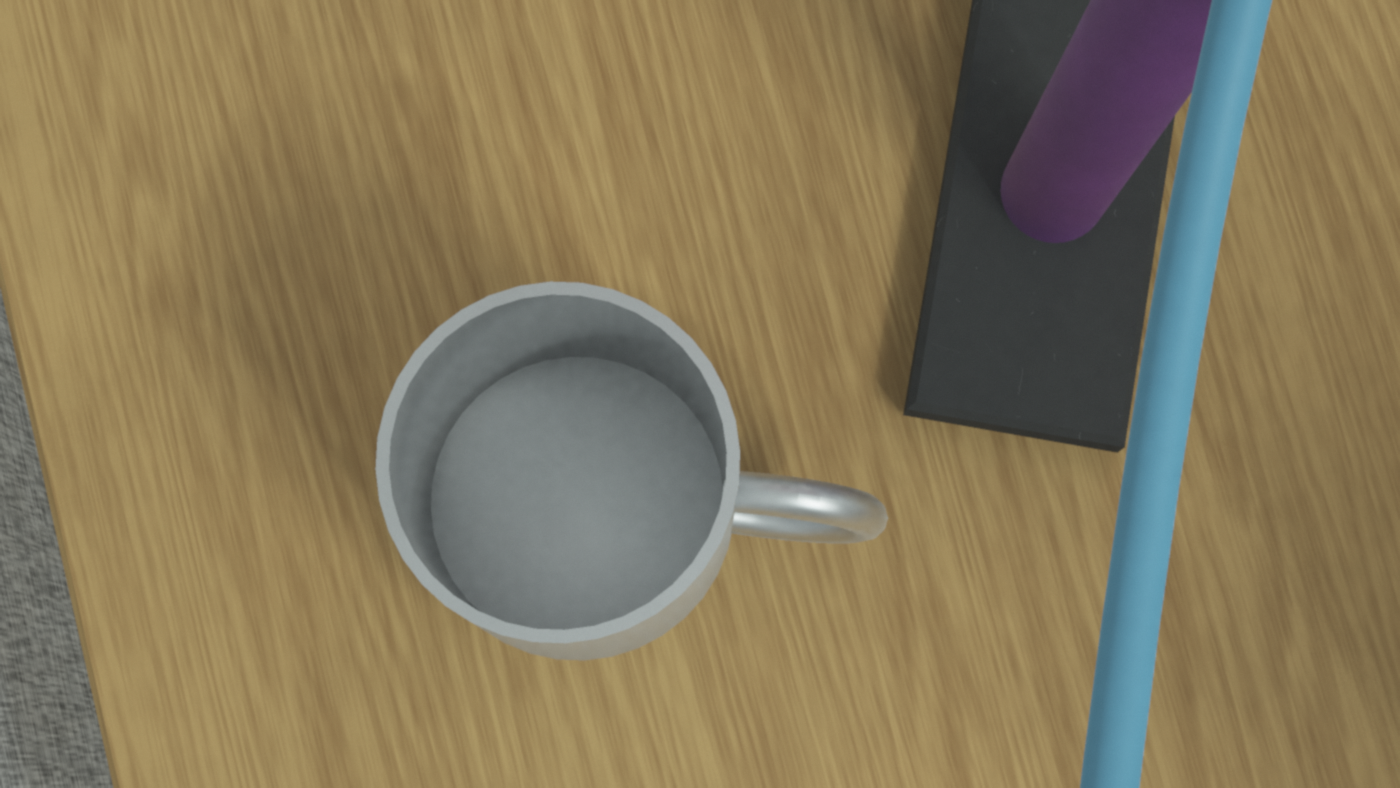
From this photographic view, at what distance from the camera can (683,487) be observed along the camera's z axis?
0.631 meters

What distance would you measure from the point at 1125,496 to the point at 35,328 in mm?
350

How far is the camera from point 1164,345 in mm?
395

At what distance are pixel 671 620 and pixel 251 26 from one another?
20.0cm

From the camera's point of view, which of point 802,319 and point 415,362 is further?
point 802,319

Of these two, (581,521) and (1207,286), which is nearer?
(1207,286)

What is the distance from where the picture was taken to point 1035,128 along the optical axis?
1.857 feet

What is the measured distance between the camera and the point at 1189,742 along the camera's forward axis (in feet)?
2.050

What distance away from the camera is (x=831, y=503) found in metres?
0.558

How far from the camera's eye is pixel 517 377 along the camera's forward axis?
63.5 cm

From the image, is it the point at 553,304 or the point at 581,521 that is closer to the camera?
the point at 553,304

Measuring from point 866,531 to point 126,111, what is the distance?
23.6 cm

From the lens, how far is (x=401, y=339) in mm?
641

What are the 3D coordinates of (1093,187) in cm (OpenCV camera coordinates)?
(9.3, -4.9, 56.9)

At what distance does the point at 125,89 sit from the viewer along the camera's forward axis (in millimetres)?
652

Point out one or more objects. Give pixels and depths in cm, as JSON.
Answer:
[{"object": "mug", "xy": [579, 472], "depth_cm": 63.2}]

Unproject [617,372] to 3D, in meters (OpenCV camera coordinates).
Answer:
(-0.022, -0.006, 0.636)

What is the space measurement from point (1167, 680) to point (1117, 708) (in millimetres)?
250
